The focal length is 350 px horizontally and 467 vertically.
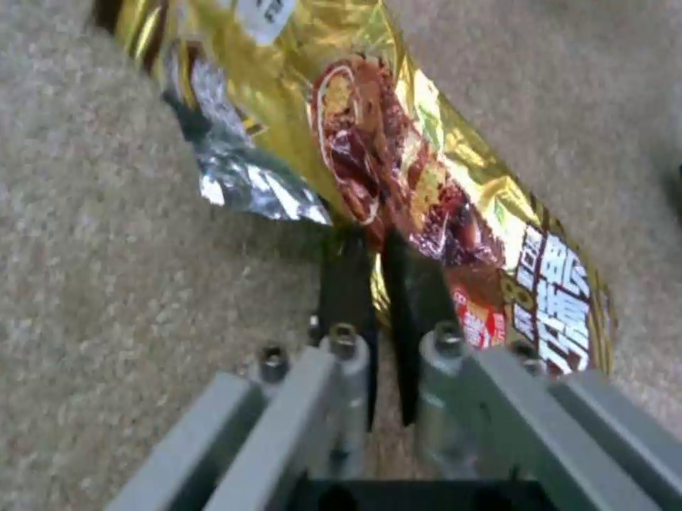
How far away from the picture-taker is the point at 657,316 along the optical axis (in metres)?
0.15

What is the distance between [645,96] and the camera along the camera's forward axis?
0.617 feet

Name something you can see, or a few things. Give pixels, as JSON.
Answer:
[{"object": "gold wrapper", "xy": [397, 163]}]

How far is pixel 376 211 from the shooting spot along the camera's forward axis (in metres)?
0.12

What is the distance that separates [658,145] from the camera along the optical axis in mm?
178

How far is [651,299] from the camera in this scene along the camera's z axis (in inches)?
6.09
